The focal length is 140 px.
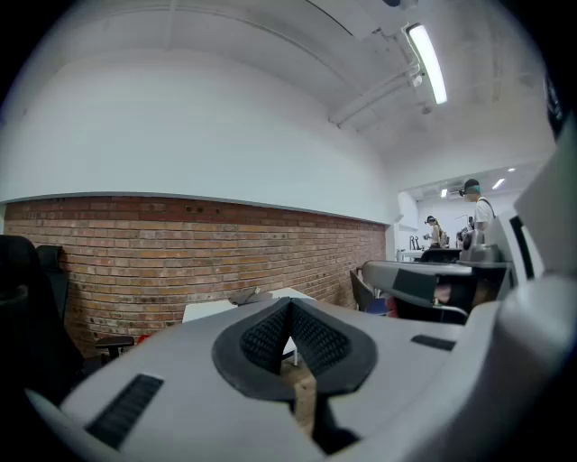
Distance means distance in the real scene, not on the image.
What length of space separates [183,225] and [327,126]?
2006 mm

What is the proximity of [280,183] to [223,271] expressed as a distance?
783 mm

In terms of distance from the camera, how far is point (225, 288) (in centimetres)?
87.1

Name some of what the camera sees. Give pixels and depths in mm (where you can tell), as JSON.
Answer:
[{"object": "table", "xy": [208, 310], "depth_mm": 684}, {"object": "person", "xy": [480, 209]}]

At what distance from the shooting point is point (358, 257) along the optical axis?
6.019 feet

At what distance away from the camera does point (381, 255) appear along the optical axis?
2.384m

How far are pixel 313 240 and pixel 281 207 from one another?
0.503 m

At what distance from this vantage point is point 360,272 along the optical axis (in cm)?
174.3

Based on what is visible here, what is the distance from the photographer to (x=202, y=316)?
616 millimetres

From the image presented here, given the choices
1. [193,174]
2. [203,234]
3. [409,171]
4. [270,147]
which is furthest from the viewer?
[409,171]

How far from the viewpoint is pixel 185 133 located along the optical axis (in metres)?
0.658

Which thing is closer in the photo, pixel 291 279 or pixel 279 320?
pixel 279 320

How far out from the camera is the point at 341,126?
1.723 m

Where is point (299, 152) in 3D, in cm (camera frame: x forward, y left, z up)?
(119.1, -10.6, 74.5)

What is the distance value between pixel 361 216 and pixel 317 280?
1068mm

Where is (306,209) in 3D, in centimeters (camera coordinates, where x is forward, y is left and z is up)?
(118.0, -15.3, 18.7)

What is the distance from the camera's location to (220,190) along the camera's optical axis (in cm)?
78.2
